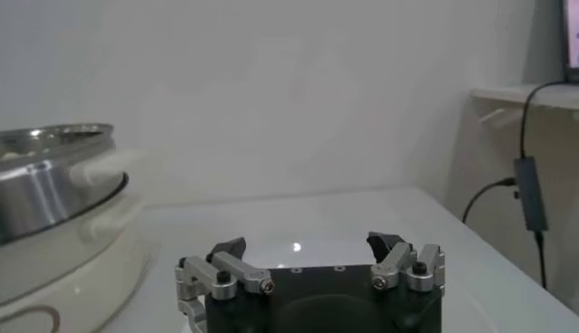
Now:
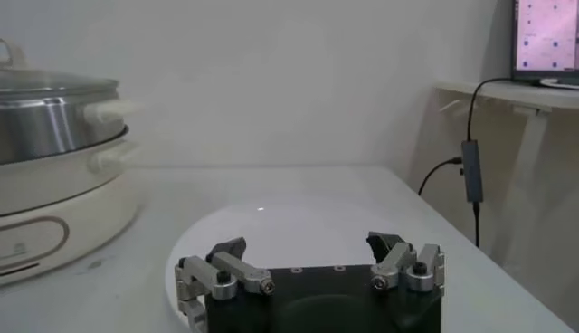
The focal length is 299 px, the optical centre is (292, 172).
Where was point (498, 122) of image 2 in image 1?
[554, 132]
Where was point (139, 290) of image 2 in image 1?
out of view
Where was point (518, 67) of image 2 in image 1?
[573, 64]
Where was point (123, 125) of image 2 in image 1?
[121, 177]
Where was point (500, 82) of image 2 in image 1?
[556, 87]
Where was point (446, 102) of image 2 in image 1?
[487, 111]
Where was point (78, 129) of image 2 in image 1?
[68, 194]
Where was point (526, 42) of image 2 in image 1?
[578, 35]
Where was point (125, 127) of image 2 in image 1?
[124, 177]
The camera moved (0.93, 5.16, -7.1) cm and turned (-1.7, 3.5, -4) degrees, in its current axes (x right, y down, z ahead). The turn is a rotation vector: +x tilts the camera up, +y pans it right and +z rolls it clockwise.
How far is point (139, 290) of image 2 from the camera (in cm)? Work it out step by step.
Match in image 1: out of view, so can't triangulate
Estimated depth ≈ 34.8 cm
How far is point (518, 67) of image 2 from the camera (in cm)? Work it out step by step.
Match in image 1: (573, 64)
Lens distortion: small
Without the rotation = (573, 64) rotated by (1.7, -3.5, 4) degrees = (550, 78)
Disparity in x = 550 − 518 = 32 px
Pixels from centre = 550 − 292 = 258 px
Depth = (focal length × move right − pixels from centre × move ahead) ÷ disparity = (299 × 0.93 − 258 × (-7.1)) ÷ 32 = (278.07 − (-1831.8)) ÷ 32 = 2109.87 ÷ 32 = 65.9 cm
